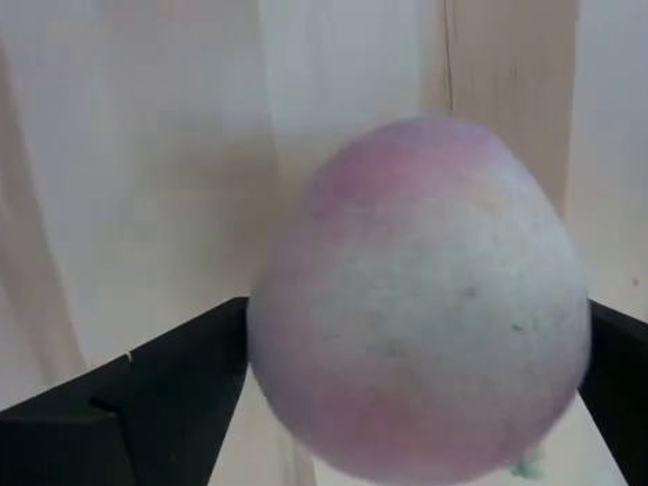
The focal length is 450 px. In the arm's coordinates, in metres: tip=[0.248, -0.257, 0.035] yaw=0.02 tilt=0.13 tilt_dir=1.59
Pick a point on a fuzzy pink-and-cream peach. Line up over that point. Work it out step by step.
Fuzzy pink-and-cream peach: pixel (417, 303)
Going straight down, the gripper lands at: (418, 324)
Error right in the image: about -0.004 m
Error up in the image: about 0.017 m
Image right, in the arm's axes = (cos(yaw), sin(yaw)) = (cos(0.02), sin(0.02)) = (1.000, 0.020)
Image up, in the arm's axes = (-sin(yaw), cos(yaw)) = (-0.020, 1.000)
Move = error right * image right + error up * image up = -0.004 * (1.000, 0.020) + 0.017 * (-0.020, 1.000) = (-0.004, 0.017) m
New position = tip + move = (0.248, -0.257) + (-0.004, 0.017) = (0.244, -0.240) m
Distance to move = sqrt((-0.004)^2 + 0.017^2) = 0.017 m
Lined up before moving (within 0.02 m)? 0.017 < 0.02, so yes
